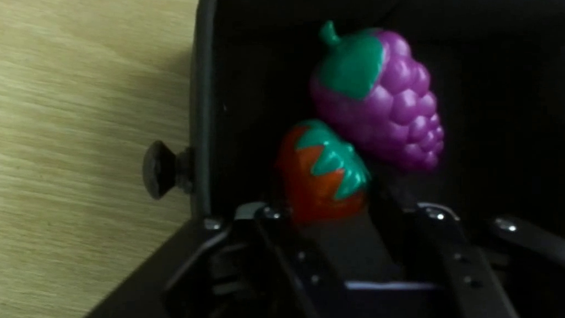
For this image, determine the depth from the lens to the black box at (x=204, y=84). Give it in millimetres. 135 millimetres.
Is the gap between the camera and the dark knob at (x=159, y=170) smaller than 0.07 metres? No.
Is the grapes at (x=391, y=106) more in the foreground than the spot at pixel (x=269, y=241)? No.
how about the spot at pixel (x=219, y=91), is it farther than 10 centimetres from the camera Yes.
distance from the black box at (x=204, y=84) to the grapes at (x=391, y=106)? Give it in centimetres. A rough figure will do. 8 centimetres.
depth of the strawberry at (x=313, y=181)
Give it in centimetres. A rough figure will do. 16 centimetres.
